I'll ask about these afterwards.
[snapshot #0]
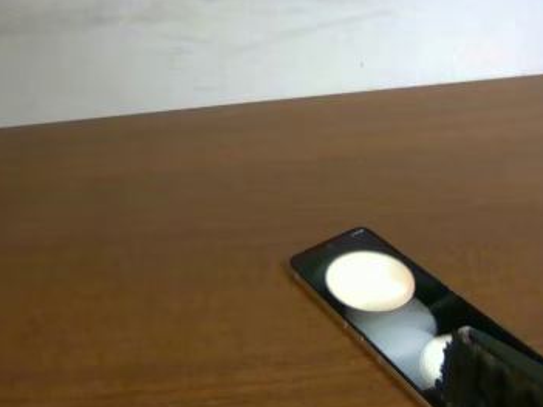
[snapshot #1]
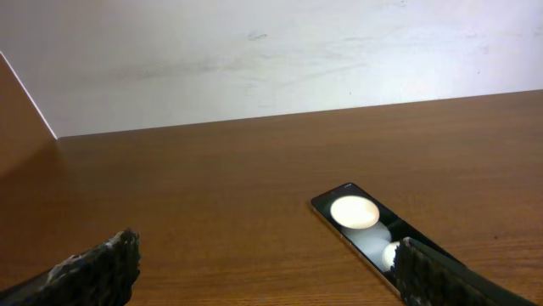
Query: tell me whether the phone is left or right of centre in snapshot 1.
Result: right
